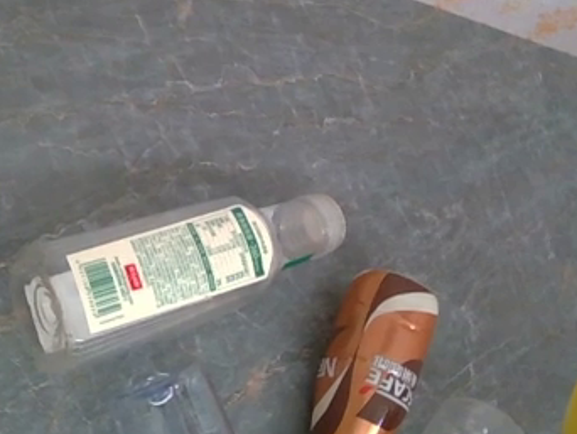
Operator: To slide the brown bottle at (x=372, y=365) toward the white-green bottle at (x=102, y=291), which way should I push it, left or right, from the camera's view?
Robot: left
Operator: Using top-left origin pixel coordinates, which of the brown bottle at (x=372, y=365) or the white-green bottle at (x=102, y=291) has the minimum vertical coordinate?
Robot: the white-green bottle
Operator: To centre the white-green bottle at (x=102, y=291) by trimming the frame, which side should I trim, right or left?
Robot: right
